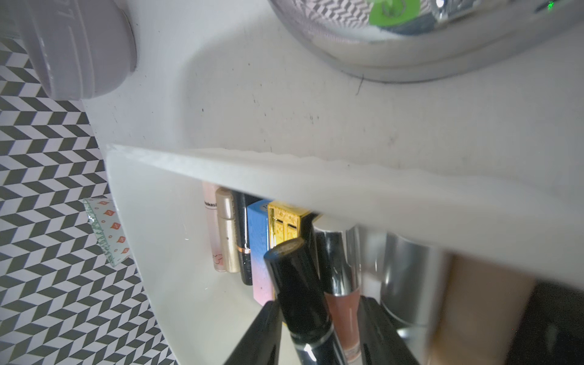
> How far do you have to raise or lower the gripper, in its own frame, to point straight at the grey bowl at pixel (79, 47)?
4.4 inches up
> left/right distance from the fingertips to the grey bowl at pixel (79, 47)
7.4 inches left
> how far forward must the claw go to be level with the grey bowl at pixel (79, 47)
5.1 inches
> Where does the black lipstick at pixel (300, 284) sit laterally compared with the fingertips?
0.3 inches left
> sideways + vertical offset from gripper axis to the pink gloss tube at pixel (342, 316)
0.5 inches right; 0.2 inches down
